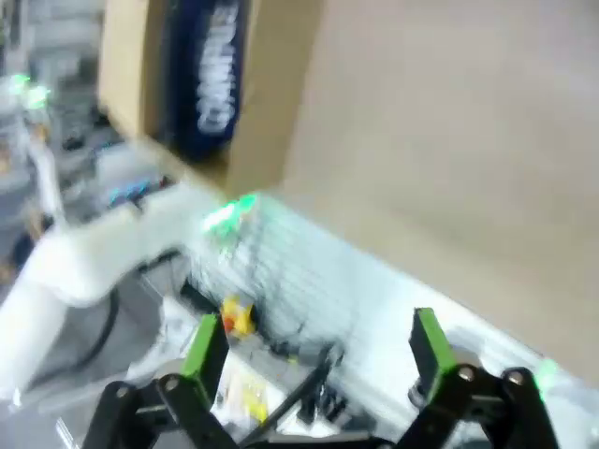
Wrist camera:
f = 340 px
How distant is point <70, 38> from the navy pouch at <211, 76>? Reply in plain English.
Measured point to point, the navy pouch at <211, 76> and point <70, 38> are 3447 mm apart.
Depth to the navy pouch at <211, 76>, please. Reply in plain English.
The z-distance from the camera to the navy pouch at <211, 76> is 352 mm.
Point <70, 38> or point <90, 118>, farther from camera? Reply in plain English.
Looking at point <70, 38> and point <90, 118>, the one further back is point <70, 38>.
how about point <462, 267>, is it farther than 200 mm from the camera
yes
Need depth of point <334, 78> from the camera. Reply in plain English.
From the look of it, point <334, 78> is 304 mm from the camera.
